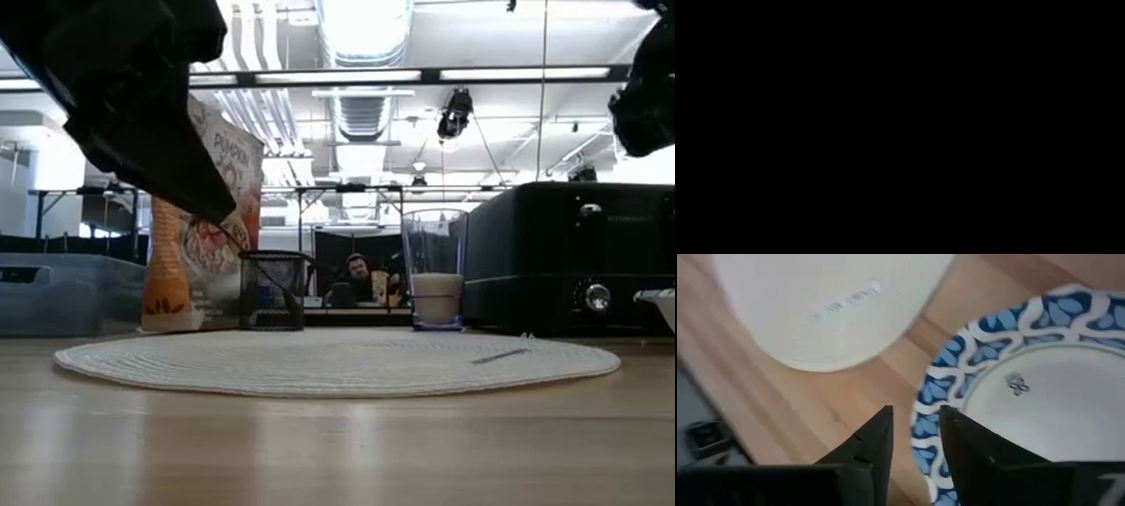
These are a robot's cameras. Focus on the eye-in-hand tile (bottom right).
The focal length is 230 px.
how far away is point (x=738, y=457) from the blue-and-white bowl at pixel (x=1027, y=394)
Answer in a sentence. A string stretched from the blue-and-white bowl at pixel (x=1027, y=394) to point (x=738, y=457) would measure 412 millimeters.
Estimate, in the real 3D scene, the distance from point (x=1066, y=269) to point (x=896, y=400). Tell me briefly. The distance of point (x=1066, y=269) from point (x=896, y=400) is about 156 millimeters.
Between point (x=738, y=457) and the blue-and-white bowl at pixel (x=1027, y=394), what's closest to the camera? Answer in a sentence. From the camera's viewpoint, the closer of point (x=738, y=457) and the blue-and-white bowl at pixel (x=1027, y=394) is the blue-and-white bowl at pixel (x=1027, y=394).
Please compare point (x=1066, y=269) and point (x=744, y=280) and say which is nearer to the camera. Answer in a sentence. Of point (x=1066, y=269) and point (x=744, y=280), the lower depth value goes to point (x=1066, y=269).
